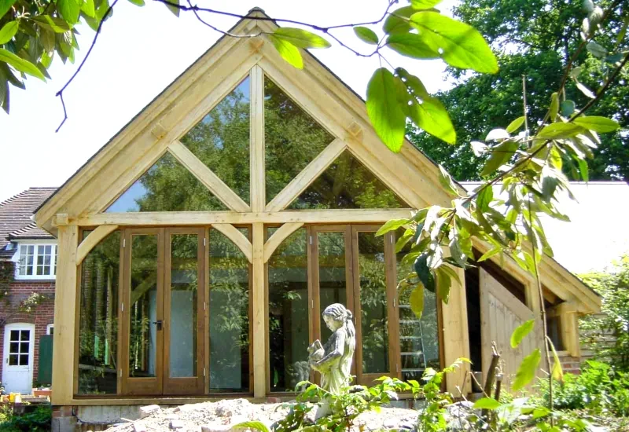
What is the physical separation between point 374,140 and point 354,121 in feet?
1.35

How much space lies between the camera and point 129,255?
10711mm

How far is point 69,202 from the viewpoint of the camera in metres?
10.7

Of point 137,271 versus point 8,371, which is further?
point 8,371

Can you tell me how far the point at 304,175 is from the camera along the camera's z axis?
35.4ft

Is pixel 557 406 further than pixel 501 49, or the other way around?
pixel 501 49

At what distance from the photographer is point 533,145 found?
4.89 ft

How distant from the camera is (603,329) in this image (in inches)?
440

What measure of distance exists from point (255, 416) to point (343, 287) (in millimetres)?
3091

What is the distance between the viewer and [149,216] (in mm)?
10711

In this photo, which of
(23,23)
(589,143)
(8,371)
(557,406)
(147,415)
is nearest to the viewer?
(589,143)

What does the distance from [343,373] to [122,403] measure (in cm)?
411

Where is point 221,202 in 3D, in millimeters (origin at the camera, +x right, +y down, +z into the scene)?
(-1362, -201, 10750)

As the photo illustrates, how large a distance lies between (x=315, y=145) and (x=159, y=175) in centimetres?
236

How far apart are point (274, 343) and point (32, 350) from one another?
1540 cm

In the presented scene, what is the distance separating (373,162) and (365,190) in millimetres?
434

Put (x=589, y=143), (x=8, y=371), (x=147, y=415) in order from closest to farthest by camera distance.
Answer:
(x=589, y=143) < (x=147, y=415) < (x=8, y=371)

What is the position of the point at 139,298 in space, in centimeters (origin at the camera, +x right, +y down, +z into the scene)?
(-254, 119, 1066)

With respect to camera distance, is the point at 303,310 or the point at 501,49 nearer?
the point at 303,310

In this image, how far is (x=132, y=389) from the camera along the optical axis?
1045 cm

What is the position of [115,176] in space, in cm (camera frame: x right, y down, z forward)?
(-291, -58, 1075)

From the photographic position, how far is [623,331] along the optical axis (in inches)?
390

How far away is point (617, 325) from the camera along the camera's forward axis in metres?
10.3
